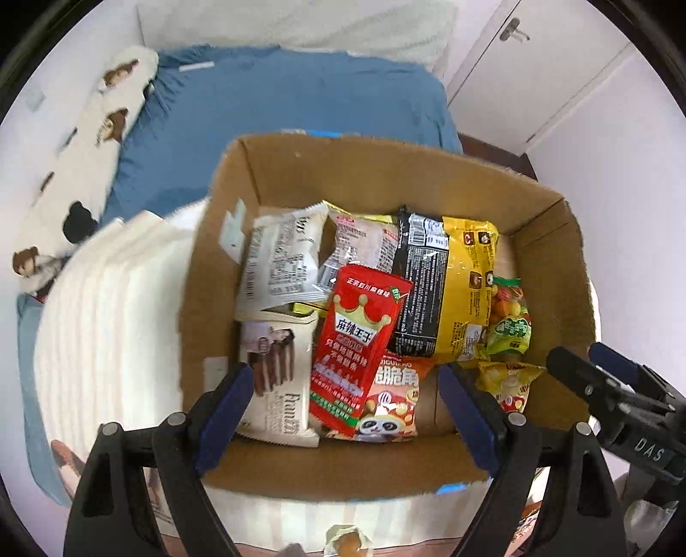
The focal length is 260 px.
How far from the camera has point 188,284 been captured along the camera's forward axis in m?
0.144

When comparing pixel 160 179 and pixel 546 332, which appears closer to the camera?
pixel 546 332

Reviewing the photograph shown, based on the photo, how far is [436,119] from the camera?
0.814 m

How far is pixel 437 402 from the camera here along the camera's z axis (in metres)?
0.242

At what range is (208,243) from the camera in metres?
0.166

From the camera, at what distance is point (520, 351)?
247 mm

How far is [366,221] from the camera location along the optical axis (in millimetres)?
242

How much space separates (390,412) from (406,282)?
106mm

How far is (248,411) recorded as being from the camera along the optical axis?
19.4cm

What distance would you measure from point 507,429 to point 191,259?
185 millimetres

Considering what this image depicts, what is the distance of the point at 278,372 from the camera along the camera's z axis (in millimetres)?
205

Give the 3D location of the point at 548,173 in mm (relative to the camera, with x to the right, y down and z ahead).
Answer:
(1571, -927, 1441)

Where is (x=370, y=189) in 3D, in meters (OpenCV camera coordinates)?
(0.022, -0.096, 0.233)

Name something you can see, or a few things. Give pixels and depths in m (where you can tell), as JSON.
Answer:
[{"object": "red sachet", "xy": [354, 343], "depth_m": 0.200}, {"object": "striped white blanket", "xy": [107, 326]}, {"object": "cardboard box", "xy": [206, 274], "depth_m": 0.167}, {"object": "blue bed", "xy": [300, 99], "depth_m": 0.747}, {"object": "orange panda pack", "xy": [392, 405], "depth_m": 0.198}]

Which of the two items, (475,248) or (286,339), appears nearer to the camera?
(286,339)

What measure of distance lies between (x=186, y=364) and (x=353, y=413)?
0.130 metres

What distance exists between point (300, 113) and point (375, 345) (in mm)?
861

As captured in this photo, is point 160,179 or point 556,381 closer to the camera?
point 556,381
